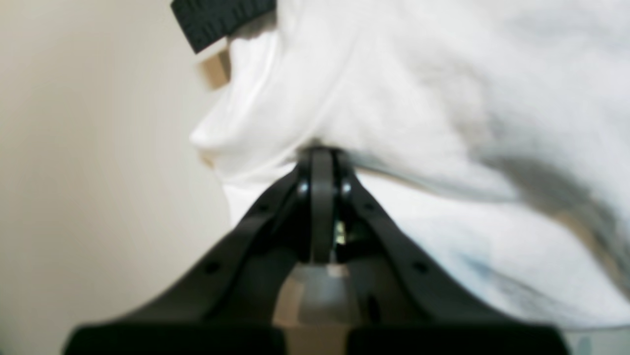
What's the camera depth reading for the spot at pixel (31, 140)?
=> 7.4 inches.
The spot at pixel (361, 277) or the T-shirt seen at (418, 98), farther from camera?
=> The T-shirt seen at (418, 98).
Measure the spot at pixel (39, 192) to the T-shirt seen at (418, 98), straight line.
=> 10.3 inches.
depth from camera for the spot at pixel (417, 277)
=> 2.4 inches.
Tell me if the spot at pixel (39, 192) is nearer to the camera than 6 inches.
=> Nope.
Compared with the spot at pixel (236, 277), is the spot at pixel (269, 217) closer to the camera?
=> Nope.
